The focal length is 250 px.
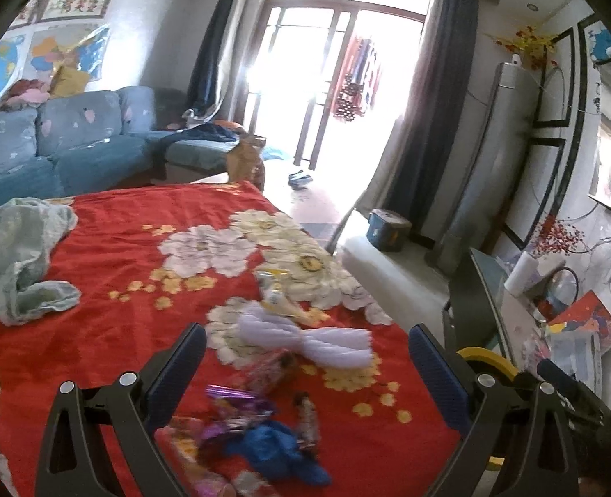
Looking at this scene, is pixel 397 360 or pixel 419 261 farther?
pixel 419 261

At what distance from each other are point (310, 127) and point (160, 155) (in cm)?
143.4

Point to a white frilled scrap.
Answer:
(310, 340)

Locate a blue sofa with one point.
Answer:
[63,151]

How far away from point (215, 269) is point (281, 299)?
131 millimetres

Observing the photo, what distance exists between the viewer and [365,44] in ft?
6.617

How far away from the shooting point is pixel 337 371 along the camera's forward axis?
0.828 feet

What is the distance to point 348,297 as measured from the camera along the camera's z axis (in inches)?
14.37

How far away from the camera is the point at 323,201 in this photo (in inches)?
47.81

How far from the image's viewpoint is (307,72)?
210.6 centimetres

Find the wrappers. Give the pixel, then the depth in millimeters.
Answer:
[236, 402], 170 millimeters

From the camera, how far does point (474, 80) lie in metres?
1.330

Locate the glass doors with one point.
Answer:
(334, 81)

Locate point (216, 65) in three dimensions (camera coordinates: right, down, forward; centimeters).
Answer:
(-90.5, -185.8, 194.0)

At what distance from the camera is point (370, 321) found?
1.105 feet

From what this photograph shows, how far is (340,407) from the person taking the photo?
0.703ft

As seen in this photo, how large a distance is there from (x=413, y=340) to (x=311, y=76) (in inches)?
104.18

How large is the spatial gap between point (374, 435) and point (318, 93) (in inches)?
101.54

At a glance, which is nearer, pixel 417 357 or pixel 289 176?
pixel 417 357

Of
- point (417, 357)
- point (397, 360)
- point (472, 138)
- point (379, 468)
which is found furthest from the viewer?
point (472, 138)

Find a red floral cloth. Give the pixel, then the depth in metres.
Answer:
[117,250], 0.327 metres

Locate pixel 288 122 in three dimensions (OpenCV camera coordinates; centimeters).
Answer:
(-17.8, -131.8, 240.8)
